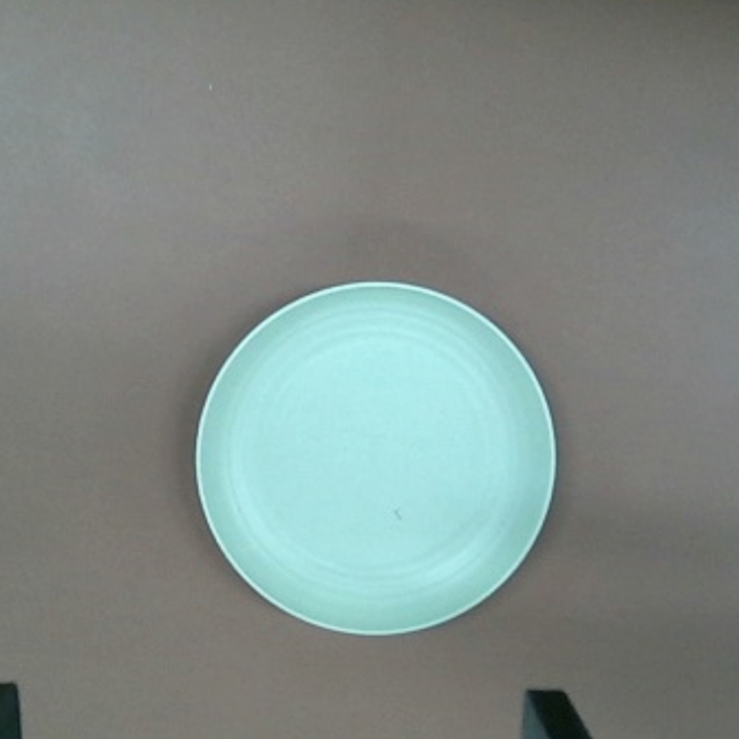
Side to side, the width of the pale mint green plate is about 22.6 centimetres.
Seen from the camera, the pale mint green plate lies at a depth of 55.5 centimetres.
